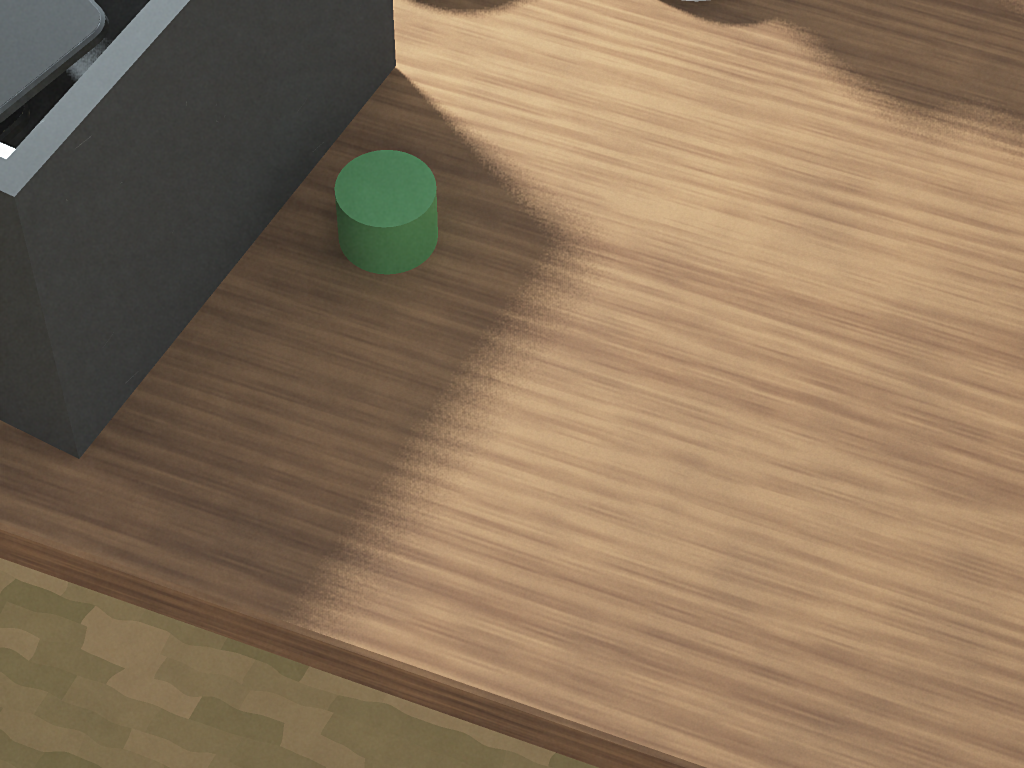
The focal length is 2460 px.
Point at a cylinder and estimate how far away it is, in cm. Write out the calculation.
Location: (386, 211)
Endpoints: (384, 150), (388, 273)
Span in the image = sqrt((388 - 384)**2 + (273 - 150)**2) = 123 px
Physical span ~ 5.5 cm
Depth = focal length * physical span / span in the image = 2460 * 5.5 / 123 = 110.0 cm
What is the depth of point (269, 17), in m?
1.03
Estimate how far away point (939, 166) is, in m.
1.14
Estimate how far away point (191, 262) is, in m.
1.06
